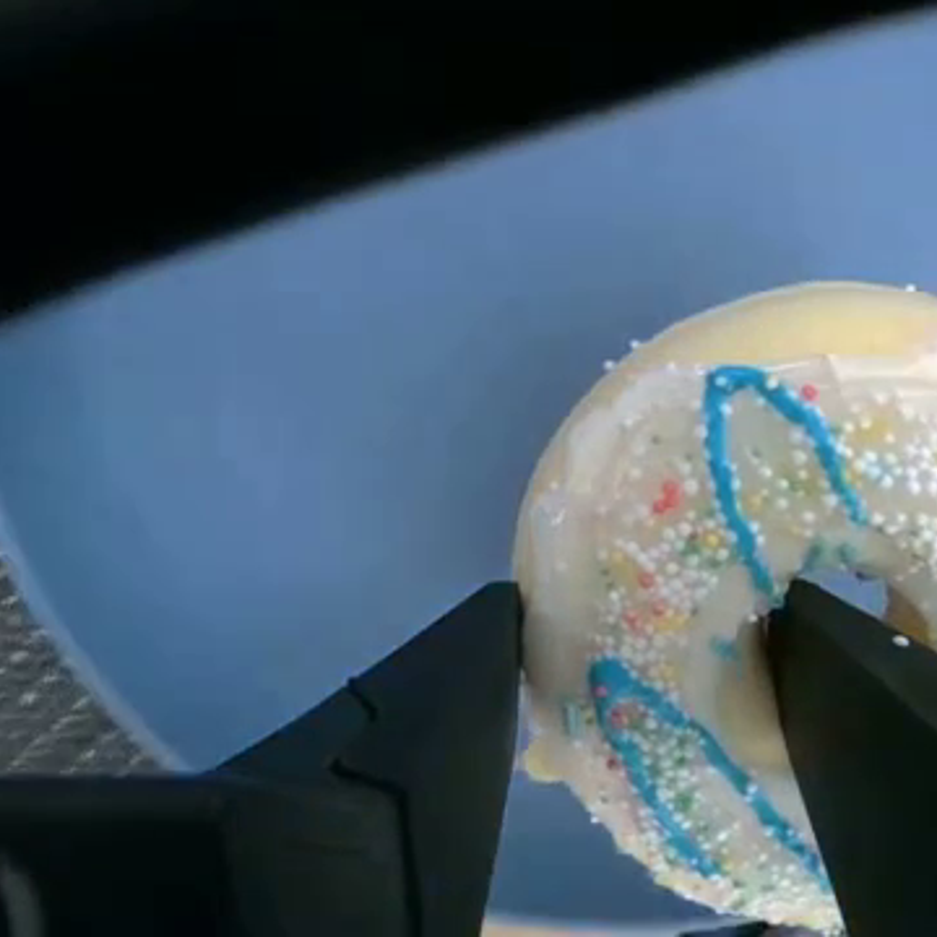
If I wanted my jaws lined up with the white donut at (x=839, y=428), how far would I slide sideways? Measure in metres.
0.017 m to the right
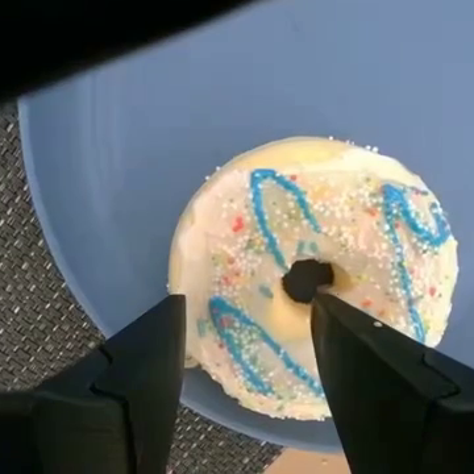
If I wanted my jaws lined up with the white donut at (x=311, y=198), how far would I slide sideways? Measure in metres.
0.014 m to the right
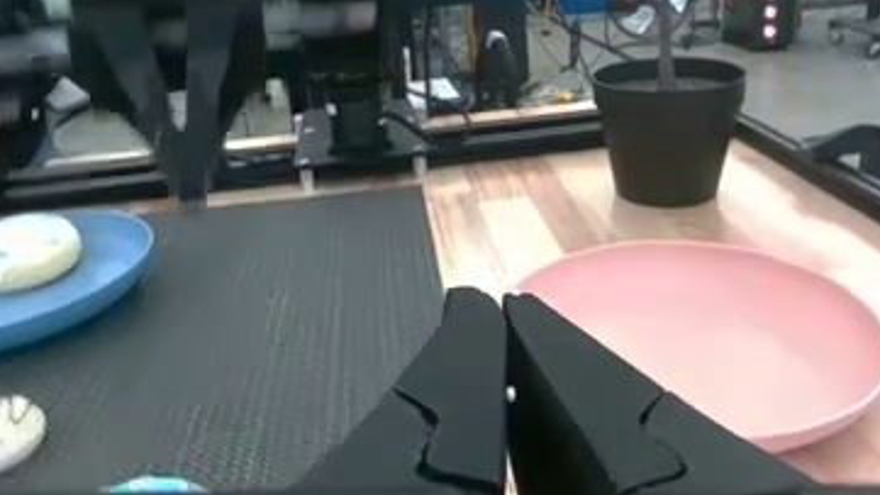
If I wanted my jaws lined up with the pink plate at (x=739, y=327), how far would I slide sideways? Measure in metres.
0.164 m to the right
